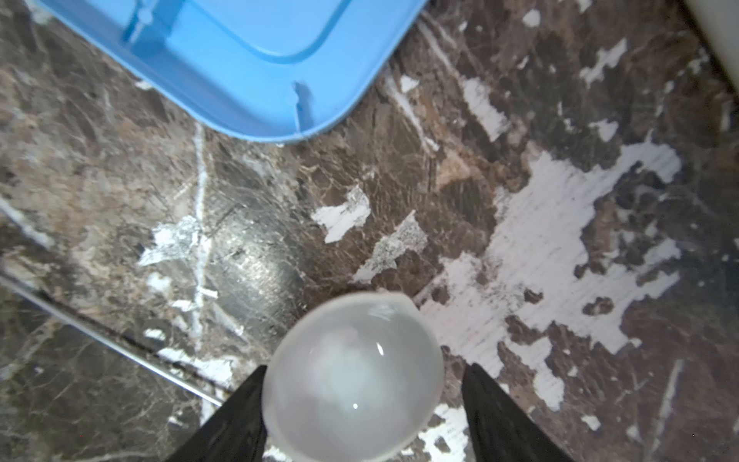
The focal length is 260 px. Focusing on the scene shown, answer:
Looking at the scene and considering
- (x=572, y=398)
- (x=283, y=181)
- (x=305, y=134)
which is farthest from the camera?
(x=572, y=398)

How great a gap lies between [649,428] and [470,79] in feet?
0.612

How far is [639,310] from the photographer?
121 mm

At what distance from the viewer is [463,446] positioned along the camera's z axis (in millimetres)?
127

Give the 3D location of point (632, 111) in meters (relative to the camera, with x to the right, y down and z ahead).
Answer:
(0.108, -0.046, 0.105)

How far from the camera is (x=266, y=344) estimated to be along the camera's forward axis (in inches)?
4.39

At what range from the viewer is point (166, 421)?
0.376 feet

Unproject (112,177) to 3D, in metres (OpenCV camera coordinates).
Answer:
(-0.095, -0.019, 0.096)

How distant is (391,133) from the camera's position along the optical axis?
0.329ft

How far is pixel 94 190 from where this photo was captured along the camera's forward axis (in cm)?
9.7

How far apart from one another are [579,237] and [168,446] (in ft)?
0.665

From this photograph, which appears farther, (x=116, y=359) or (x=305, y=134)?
(x=116, y=359)

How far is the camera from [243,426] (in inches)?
2.82

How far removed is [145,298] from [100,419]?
0.058 metres

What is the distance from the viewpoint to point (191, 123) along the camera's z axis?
0.095 metres

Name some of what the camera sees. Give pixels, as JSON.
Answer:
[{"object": "white ceramic dish", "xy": [355, 378]}]

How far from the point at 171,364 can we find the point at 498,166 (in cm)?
15.7

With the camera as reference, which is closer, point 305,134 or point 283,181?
point 305,134
